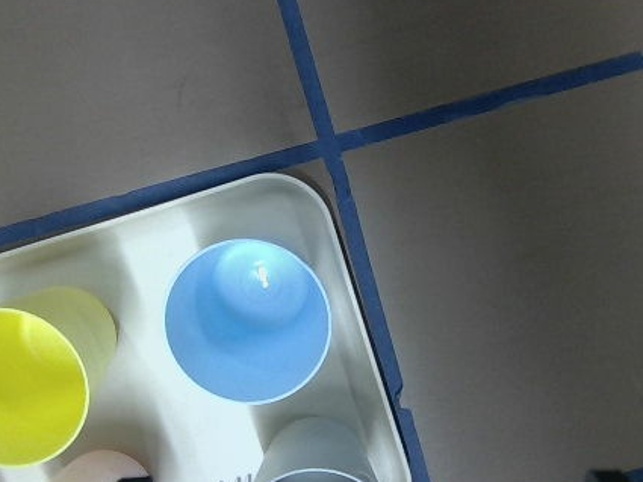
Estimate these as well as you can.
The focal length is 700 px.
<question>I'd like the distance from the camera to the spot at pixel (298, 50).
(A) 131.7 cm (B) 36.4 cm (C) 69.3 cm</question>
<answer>B</answer>
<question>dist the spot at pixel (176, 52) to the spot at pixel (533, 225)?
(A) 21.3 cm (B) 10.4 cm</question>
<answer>A</answer>
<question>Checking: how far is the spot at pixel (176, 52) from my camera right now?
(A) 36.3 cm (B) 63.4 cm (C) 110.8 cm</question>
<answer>A</answer>
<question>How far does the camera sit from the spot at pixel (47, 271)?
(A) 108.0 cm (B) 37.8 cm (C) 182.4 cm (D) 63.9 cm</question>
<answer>B</answer>
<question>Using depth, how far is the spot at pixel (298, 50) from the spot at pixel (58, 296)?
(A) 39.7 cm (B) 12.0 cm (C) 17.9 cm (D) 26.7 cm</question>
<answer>C</answer>
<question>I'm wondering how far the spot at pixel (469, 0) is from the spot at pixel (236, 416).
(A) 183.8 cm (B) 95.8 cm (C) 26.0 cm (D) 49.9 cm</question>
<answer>C</answer>
